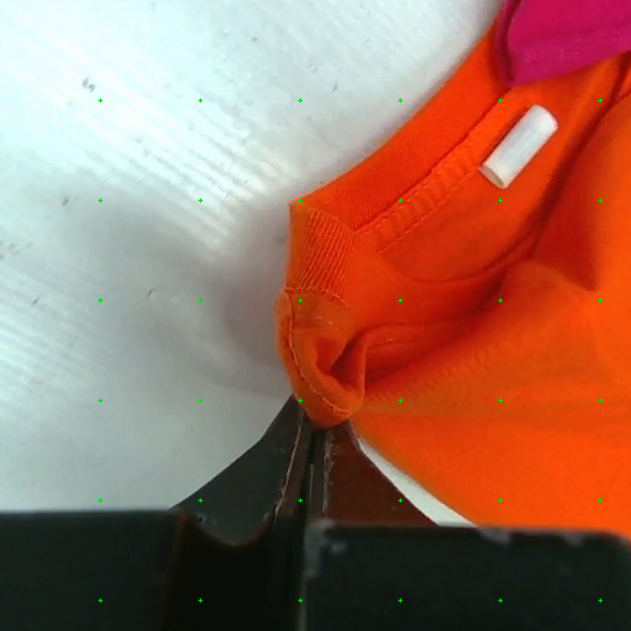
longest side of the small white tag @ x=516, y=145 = 3 centimeters.
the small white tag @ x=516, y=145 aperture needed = 1 centimeter.
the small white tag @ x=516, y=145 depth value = 17 centimeters.
